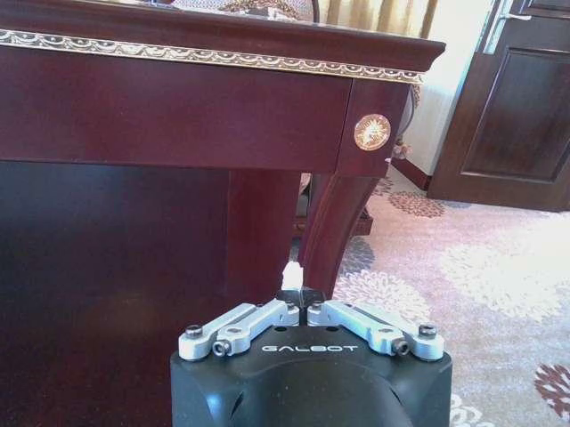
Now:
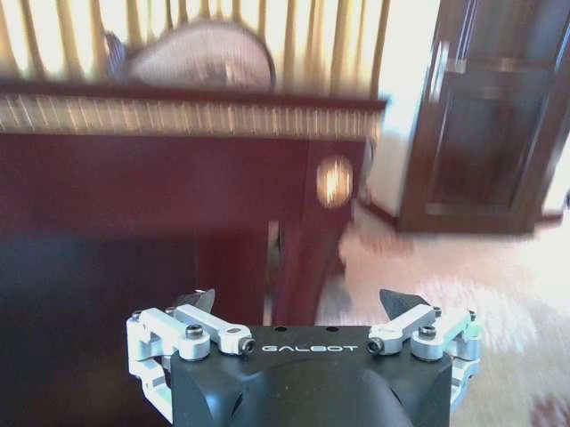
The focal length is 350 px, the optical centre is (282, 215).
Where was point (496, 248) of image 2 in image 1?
[531, 218]
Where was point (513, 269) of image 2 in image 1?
[545, 241]
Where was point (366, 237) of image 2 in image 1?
[396, 193]
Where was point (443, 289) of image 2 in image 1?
[468, 253]
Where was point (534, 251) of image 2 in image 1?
out of view
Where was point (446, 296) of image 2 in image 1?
[470, 260]
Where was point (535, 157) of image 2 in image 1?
out of view
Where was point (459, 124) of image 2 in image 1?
[513, 81]
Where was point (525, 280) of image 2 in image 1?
[556, 253]
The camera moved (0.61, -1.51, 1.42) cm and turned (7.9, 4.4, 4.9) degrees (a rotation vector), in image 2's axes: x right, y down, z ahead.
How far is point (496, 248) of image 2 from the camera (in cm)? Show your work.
Match in image 1: (531, 218)
Lens distortion: small
Without the rotation = (531, 218) rotated by (-7.9, -4.4, -4.9) degrees = (495, 246)
Disparity in y = 246 - 248 = -2 px, too small to triangulate
Estimated depth: about 195.3 cm
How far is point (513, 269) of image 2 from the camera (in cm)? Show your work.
Match in image 1: (545, 241)
Lens distortion: small
Without the rotation = (545, 241) rotated by (-7.9, -4.4, -4.9) degrees = (512, 267)
Disparity in y = 267 - 269 = -2 px, too small to triangulate
Estimated depth: about 172.9 cm
